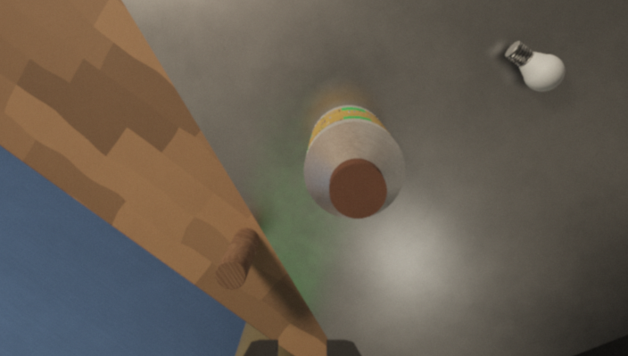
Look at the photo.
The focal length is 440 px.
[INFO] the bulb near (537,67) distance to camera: 32.1 centimeters
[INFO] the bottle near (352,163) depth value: 22.8 centimeters
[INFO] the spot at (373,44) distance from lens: 34.3 centimeters
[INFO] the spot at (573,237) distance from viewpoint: 37.8 centimeters
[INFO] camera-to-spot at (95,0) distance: 34.2 centimeters
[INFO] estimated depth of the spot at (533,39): 33.8 centimeters
